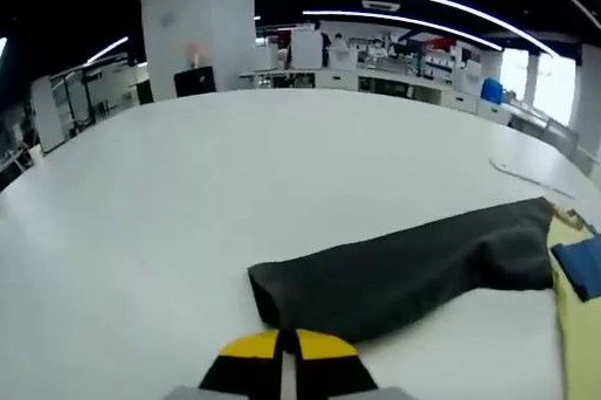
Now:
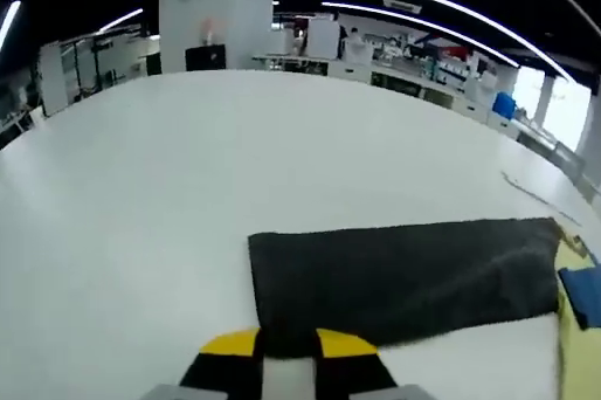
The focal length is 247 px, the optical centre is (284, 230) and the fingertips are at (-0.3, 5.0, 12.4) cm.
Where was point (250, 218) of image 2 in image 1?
[246, 238]
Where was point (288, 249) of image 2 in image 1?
[286, 275]
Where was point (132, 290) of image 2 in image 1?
[143, 313]
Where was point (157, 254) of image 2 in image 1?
[163, 280]
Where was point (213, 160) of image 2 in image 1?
[209, 187]
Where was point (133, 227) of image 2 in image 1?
[139, 256]
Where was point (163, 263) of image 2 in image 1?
[169, 288]
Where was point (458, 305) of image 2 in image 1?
[449, 295]
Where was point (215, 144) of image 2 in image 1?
[210, 171]
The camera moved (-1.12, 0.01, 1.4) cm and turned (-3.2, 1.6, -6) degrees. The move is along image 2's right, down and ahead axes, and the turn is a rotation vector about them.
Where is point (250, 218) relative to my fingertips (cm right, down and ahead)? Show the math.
Match in image 1: (246, 238)
Lens distortion: small
With the camera's turn undone = (246, 238) rotated by (3.2, -1.6, 6) degrees = (239, 220)
Disparity in x = 239 - 250 = -11 px
Pixels from centre = 239 - 284 = -45 px
Depth = (focal length * move right - pixels from centre * move ahead) / disparity = (247 * (-1.12) - (-45) * 1.4) / (-11) = (-276.64 - (-63)) / (-11) = -213.64 / (-11) = 19.4 cm
Right of the camera = (x - centre x) * depth / focal length = (250 - 284) * 19.4 / 247 = -2.7 cm
Down from the camera = (y - centre y) * depth / focal length = (218 - 230) * 19.4 / 247 = -0.9 cm
From the fingertips = (right, down, depth) - fingertips = (-2.7, -0.9, 19.4) - (-0.3, 5.0, 12.4) = (-2.4, -5.9, 7.0) cm
If I closed now, would that point be between the fingertips? no
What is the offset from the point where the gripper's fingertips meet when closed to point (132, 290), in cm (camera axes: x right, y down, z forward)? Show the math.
Match in image 1: (143, 313)
Lens distortion: too large to triangulate
Depth ~ 13.7 cm
Right of the camera ~ -10.0 cm
Down from the camera ~ 4.0 cm
From the fingertips = (right, down, depth) - fingertips = (-10.0, 4.0, 13.7) - (-0.3, 5.0, 12.4) = (-9.7, -1.0, 1.3) cm
If I closed now, would that point be between the fingertips? no
